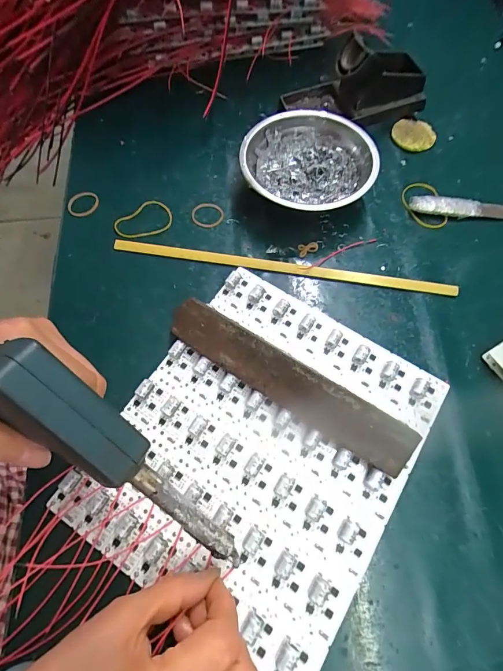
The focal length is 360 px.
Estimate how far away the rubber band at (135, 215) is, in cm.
35.6
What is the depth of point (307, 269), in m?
0.329
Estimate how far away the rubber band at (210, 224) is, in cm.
35.9
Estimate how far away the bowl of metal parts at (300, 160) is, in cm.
35.7
